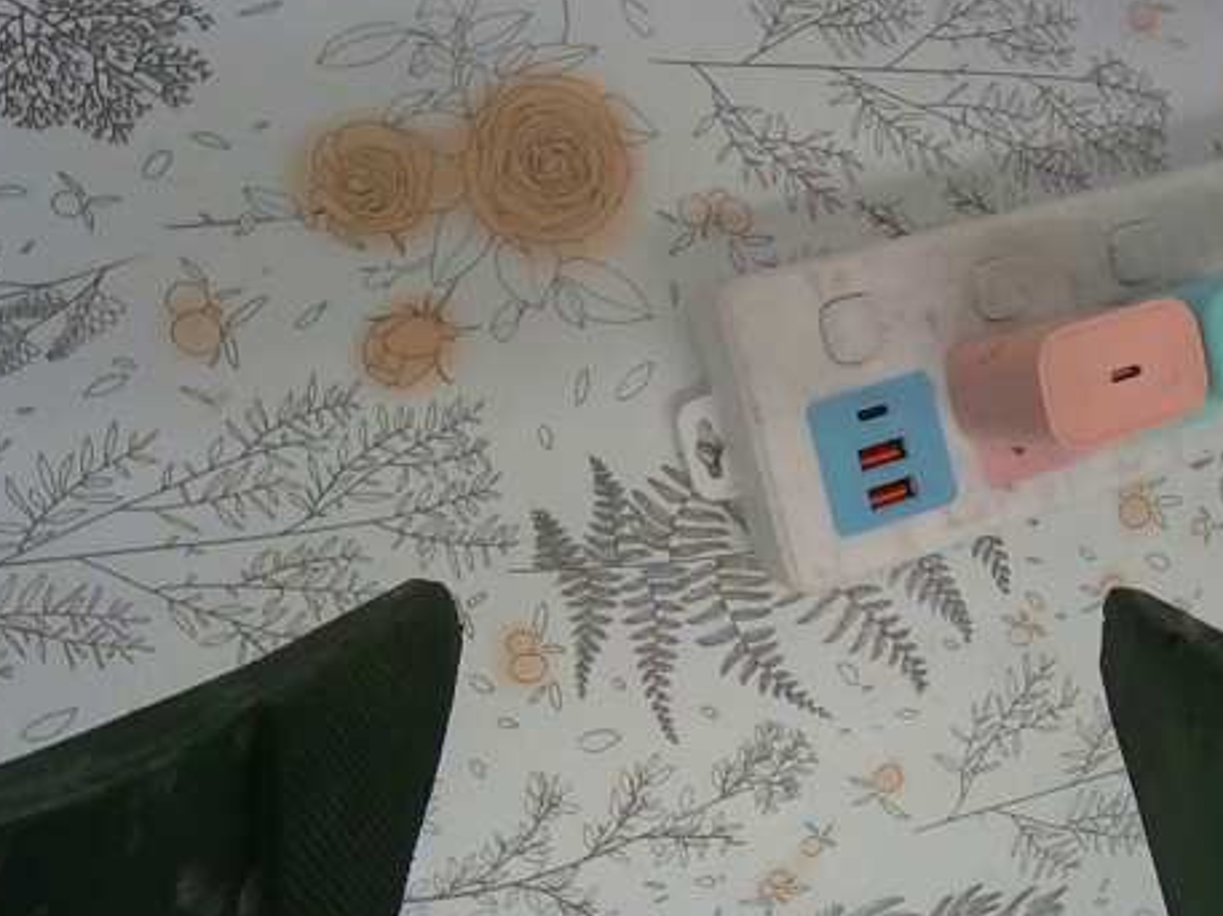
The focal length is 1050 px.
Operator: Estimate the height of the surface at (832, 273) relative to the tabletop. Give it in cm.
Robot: It's 3.0 centimeters up.
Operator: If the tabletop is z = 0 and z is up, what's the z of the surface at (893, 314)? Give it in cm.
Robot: Its height is 3.0 centimeters.
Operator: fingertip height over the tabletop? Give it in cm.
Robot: The drop is 12.6 centimeters.
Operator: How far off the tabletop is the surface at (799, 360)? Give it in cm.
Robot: It's 3.0 centimeters up.
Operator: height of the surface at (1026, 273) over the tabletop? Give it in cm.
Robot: Its height is 3.2 centimeters.
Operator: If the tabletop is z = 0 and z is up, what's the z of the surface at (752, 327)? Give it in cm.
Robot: Its height is 3.0 centimeters.
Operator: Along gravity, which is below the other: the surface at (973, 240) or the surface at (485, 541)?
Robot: It's the surface at (485, 541).
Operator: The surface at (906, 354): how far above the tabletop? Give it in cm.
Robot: Its height is 3.1 centimeters.
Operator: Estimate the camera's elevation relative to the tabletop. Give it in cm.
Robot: It's 26.6 centimeters up.
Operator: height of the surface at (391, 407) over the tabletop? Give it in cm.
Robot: Its height is 0.0 centimeters.
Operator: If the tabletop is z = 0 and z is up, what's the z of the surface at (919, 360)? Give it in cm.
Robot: It's 3.0 centimeters up.
